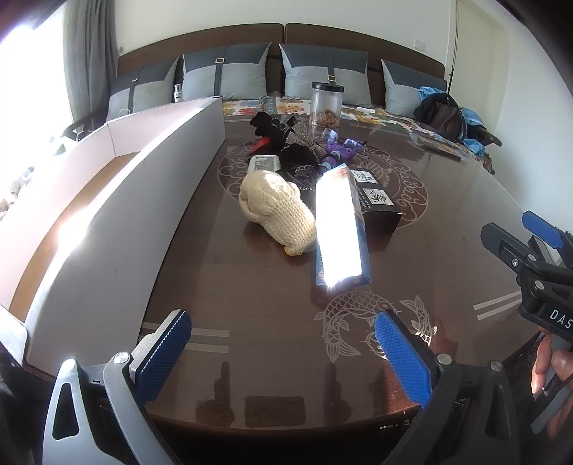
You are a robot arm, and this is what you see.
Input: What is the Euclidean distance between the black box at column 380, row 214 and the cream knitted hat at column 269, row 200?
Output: 0.116 meters
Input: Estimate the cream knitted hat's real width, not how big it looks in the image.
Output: 0.055 meters
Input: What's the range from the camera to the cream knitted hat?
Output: 0.207 meters
